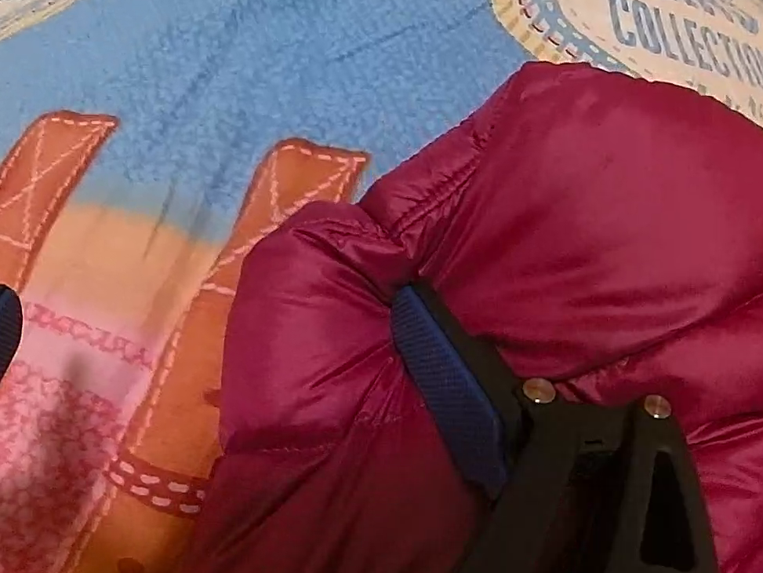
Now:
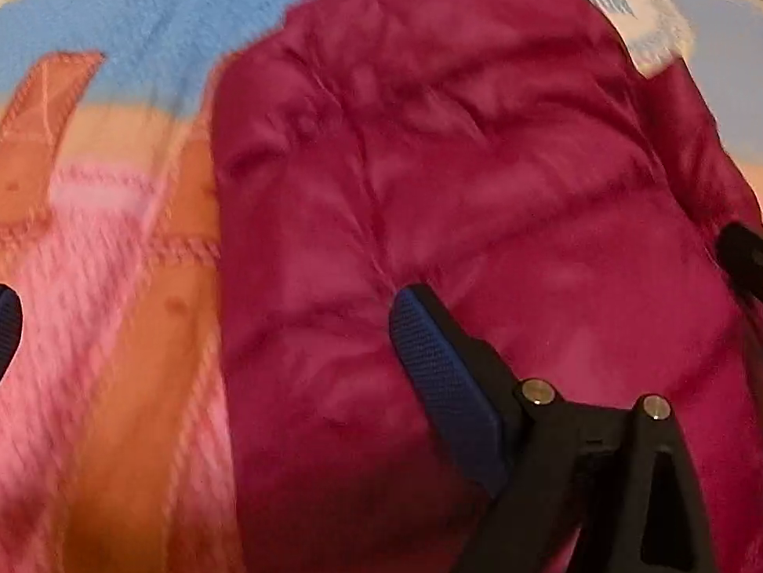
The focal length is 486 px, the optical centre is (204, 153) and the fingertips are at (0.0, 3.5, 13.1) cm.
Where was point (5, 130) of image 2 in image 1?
out of view
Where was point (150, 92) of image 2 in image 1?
[165, 190]
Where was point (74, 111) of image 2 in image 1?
[62, 205]
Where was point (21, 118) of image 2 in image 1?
[0, 204]
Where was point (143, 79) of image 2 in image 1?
[159, 167]
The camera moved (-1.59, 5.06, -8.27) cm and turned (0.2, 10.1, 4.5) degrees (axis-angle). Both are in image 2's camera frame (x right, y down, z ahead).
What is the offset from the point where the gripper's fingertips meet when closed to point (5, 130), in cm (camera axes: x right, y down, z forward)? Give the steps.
Same point in image 1: out of view, so can't triangulate
Depth: about 25.4 cm
Right of the camera: about -11.0 cm
Down from the camera: about -1.3 cm
From the fingertips = (right, down, depth) - fingertips = (-11.0, -1.3, 25.4) - (0.0, 3.5, 13.1) = (-11.0, -4.8, 12.3) cm
Between the fingers? no
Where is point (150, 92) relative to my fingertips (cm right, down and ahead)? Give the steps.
Same point in image 1: (165, 190)
Lens distortion: small
Corrected for the turn = (165, 190) rotated by (-0.2, -10.1, -4.5) degrees = (80, 199)
Parallax in y = 199 - 92 = 107 px
Pixels from centre = 199 - 153 = 46 px
Depth = (focal length * move down - pixels from centre * move ahead) / parallax = (486 * 5.06 - 46 * (-8.27)) / 107 = (2459.16 - (-380.42)) / 107 = 2839.58 / 107 = 26.5 cm
Right of the camera = (x - centre x) * depth / focal length = (150 - 204) * 26.5 / 486 = -2.9 cm
Down from the camera = (y - centre y) * depth / focal length = (92 - 153) * 26.5 / 486 = -3.3 cm
From the fingertips = (right, down, depth) - fingertips = (-2.9, -3.3, 26.5) - (0.0, 3.5, 13.1) = (-2.9, -6.8, 13.4) cm
Between the fingers? no
